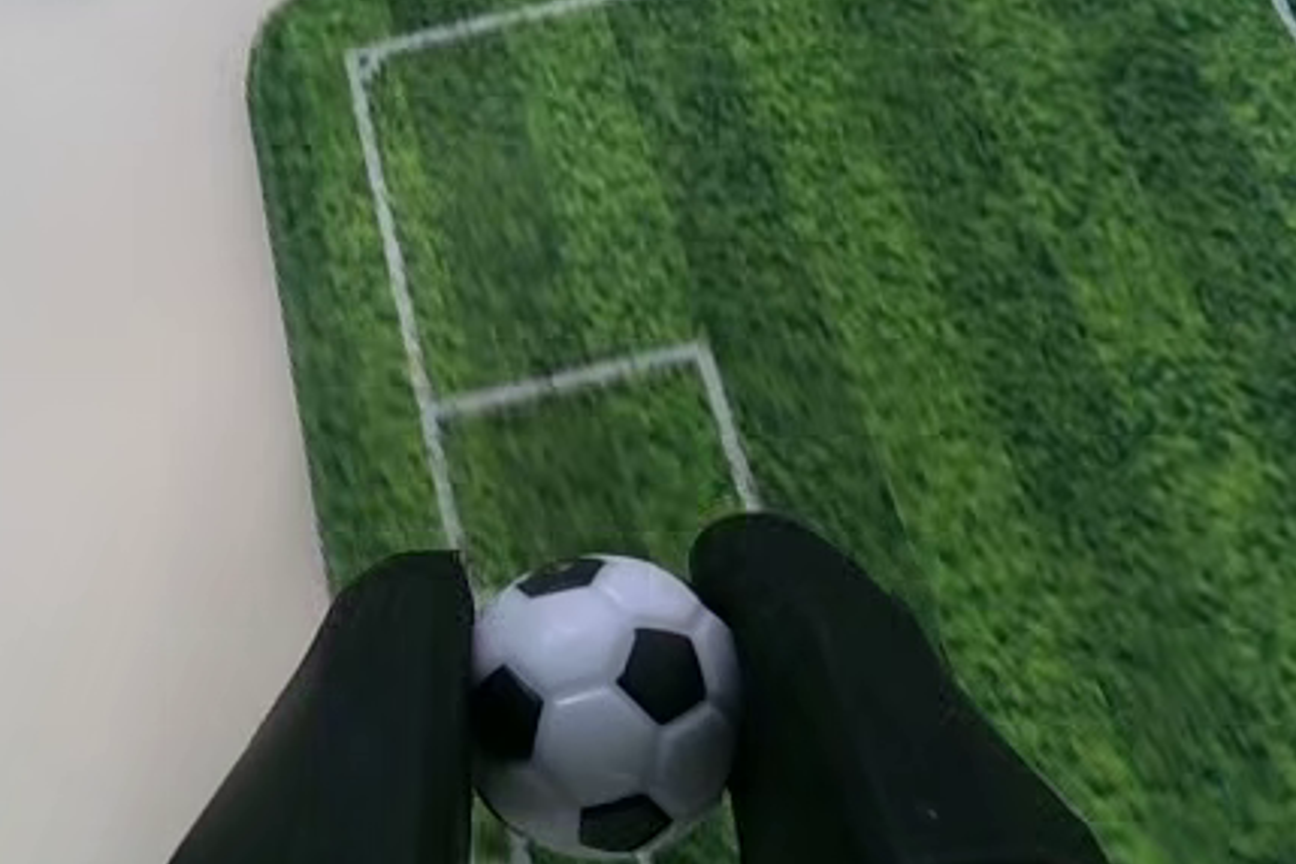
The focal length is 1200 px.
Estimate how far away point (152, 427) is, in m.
0.134
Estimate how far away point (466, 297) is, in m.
0.133
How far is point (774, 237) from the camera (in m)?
0.132
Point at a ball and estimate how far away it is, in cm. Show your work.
Pixel: (602, 702)
Endpoints: (605, 557), (605, 859)
Apparent span = 859 - 557 = 302 px
Physical span ~ 2.2 cm
Depth = focal length * physical span / apparent span = 1200 * 2.2 / 302 = 8.7 cm
